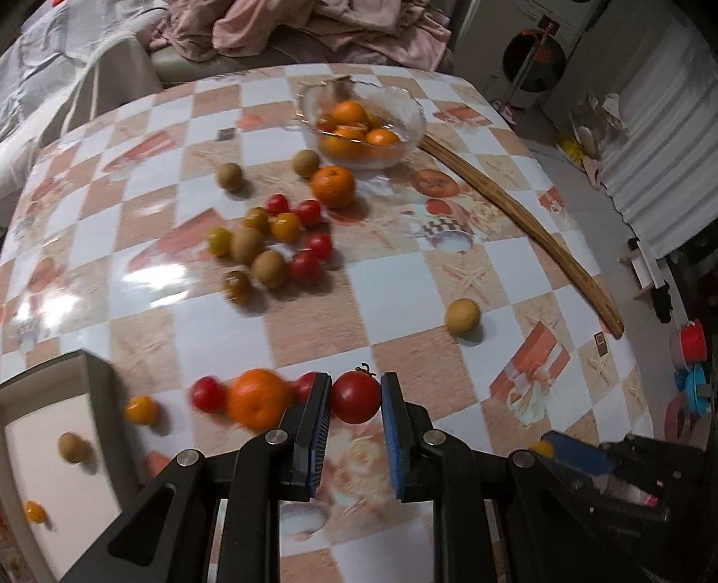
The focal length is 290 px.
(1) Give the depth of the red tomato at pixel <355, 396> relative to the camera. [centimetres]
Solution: 10.9 cm.
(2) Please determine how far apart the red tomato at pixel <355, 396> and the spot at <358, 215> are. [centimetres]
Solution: 16.7 cm.
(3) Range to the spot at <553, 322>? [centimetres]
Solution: 23.0 cm.
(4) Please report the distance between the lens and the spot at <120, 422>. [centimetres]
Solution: 13.8 cm.
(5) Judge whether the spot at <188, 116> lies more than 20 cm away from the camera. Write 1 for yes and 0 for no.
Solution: 1
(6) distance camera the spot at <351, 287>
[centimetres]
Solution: 21.0 cm.
